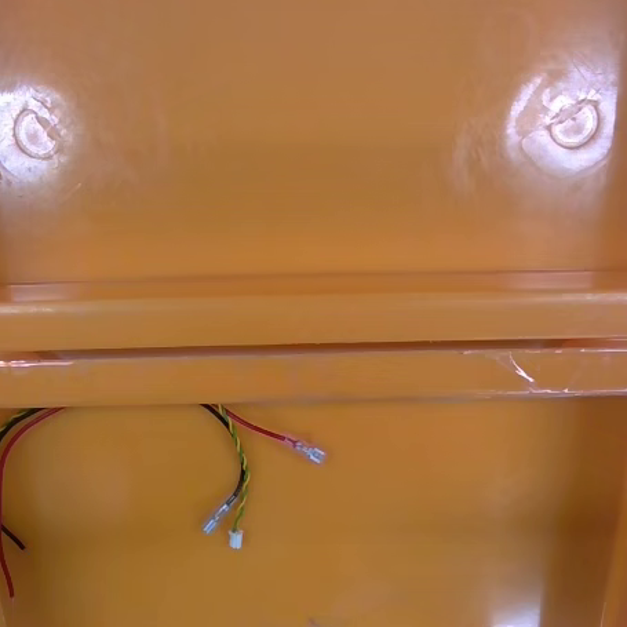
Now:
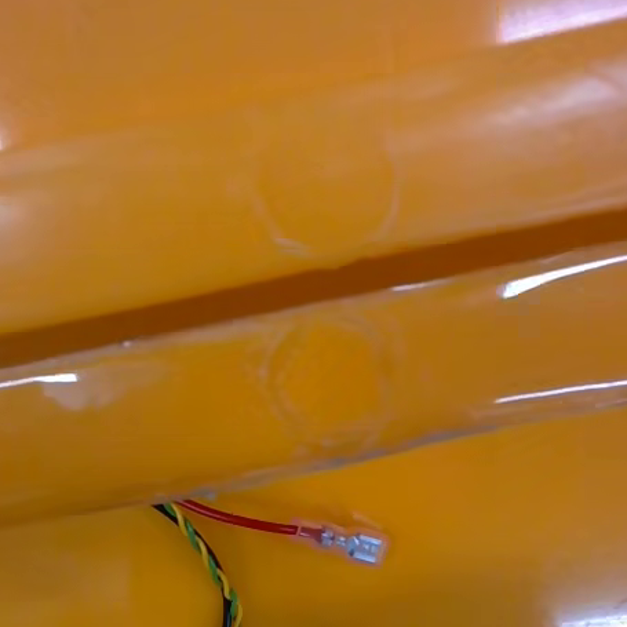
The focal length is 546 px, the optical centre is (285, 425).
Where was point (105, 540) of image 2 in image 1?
[187, 429]
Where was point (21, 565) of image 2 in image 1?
[142, 435]
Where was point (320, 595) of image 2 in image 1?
[290, 475]
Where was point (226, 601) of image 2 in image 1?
[242, 471]
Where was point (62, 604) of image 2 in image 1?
[158, 458]
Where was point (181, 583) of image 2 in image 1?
[221, 457]
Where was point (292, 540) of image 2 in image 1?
[281, 444]
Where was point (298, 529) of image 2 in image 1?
[285, 438]
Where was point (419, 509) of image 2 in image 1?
[346, 439]
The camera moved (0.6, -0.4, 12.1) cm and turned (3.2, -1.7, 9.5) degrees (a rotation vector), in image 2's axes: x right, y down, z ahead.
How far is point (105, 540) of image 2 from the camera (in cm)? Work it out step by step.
Same point in image 1: (187, 429)
Lens distortion: small
With the camera's turn undone = (187, 429) rotated by (-3.2, 1.7, -9.5) degrees = (208, 474)
Parallax in x = 208 − 105 = 103 px
Pixels from centre = 208 − 285 = -77 px
Depth = (focal length × move right − pixels from centre × move ahead) / parallax = (546 × 0.6 − (-77) × 12.1) / 103 = (327.6 − (-931.7)) / 103 = 1259.3 / 103 = 12.2 cm
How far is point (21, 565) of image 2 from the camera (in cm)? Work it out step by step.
Same point in image 1: (142, 435)
Lens distortion: small
With the camera's turn undone = (142, 435) rotated by (-3.2, 1.7, -9.5) degrees = (165, 487)
Parallax in x = 165 − 21 = 144 px
Pixels from centre = 165 − 285 = -120 px
Depth = (focal length × move right − pixels from centre × move ahead) / parallax = (546 × 0.6 − (-120) × 12.1) / 144 = (327.6 − (-1452)) / 144 = 1779.6 / 144 = 12.4 cm
